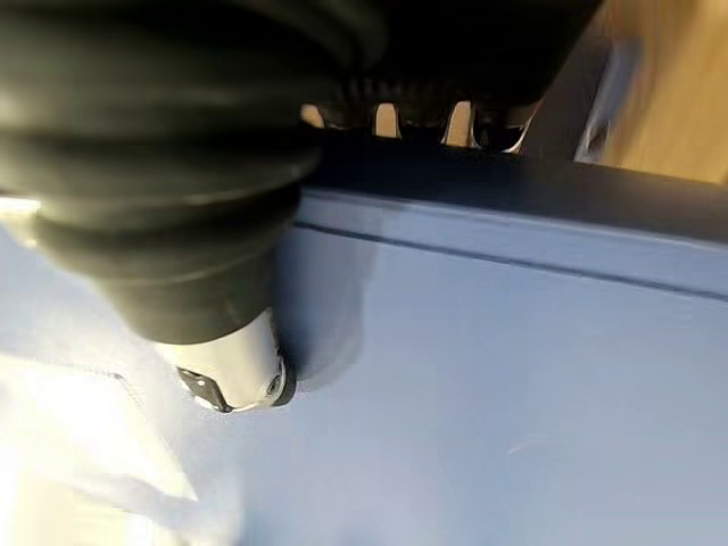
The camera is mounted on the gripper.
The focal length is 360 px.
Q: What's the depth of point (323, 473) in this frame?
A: 16.8 centimetres
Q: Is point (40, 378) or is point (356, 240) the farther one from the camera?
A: point (40, 378)
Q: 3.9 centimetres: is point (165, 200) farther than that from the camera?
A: yes
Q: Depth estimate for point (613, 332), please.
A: 9.1 centimetres
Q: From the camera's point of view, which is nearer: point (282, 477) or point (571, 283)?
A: point (571, 283)
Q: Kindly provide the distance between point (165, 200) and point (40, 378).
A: 15.5 centimetres
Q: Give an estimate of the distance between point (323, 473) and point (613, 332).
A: 13.3 centimetres
